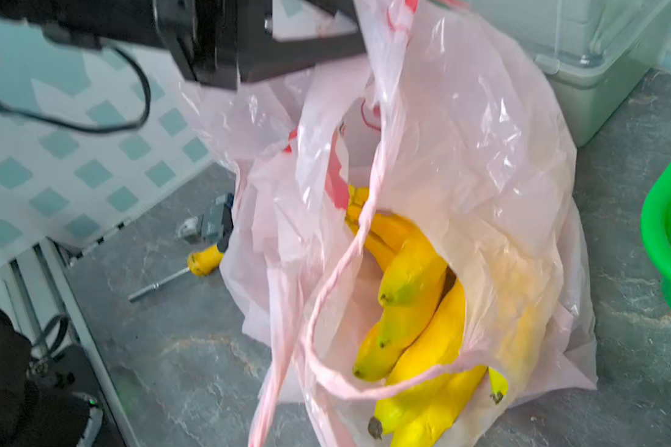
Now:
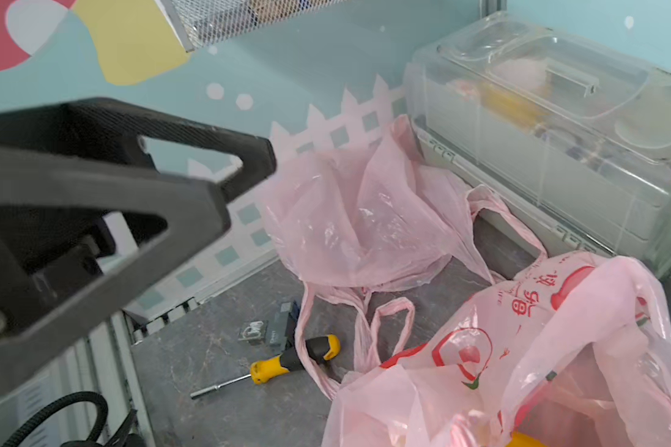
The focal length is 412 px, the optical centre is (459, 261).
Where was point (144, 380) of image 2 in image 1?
[81, 297]
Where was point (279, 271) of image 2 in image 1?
[214, 173]
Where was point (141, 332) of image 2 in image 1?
[76, 258]
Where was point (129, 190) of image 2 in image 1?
moved
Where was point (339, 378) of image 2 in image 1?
hidden
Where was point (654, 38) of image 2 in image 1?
out of view
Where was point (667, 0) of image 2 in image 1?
out of view
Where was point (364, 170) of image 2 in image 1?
hidden
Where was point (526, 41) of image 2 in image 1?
out of view
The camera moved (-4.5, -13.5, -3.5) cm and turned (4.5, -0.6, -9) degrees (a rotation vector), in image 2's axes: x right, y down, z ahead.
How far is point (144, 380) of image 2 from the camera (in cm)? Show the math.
In image 1: (81, 297)
Lens distortion: small, but non-square pixels can throw off triangulation
Depth ≈ 52.7 cm
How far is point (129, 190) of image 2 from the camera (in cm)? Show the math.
In image 1: it moved, so can't triangulate
Depth ≈ 11.6 cm
